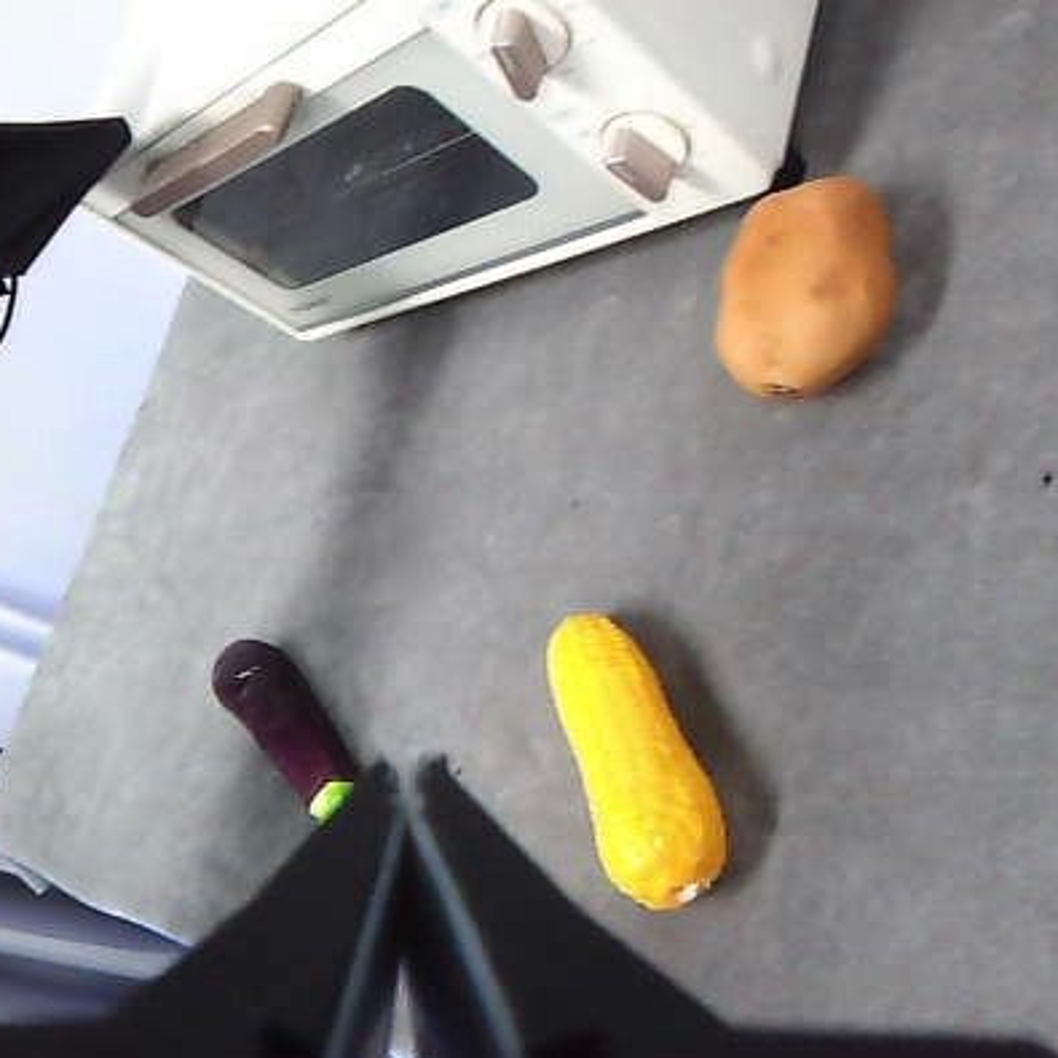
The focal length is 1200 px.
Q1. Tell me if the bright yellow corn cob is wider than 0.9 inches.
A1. Yes.

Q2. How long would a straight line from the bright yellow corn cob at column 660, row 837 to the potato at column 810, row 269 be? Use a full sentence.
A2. The direct distance between the bright yellow corn cob at column 660, row 837 and the potato at column 810, row 269 works out to 8.6 inches.

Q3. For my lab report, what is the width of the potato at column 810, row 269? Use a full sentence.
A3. A gripper closing on the potato at column 810, row 269 needs an opening of about 2.5 inches.

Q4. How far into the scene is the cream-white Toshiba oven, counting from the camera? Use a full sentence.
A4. The range from the camera to the cream-white Toshiba oven is 21.6 inches.

